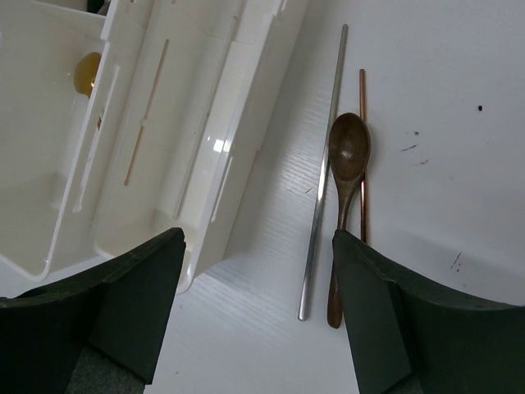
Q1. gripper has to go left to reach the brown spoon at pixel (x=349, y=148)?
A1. no

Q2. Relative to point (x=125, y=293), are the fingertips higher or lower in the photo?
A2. In the photo, the fingertips appear higher than point (x=125, y=293).

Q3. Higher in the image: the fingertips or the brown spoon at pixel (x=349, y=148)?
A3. The brown spoon at pixel (x=349, y=148) is higher in the image.

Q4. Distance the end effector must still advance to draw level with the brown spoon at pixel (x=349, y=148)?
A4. 3.7 inches along the approach axis.

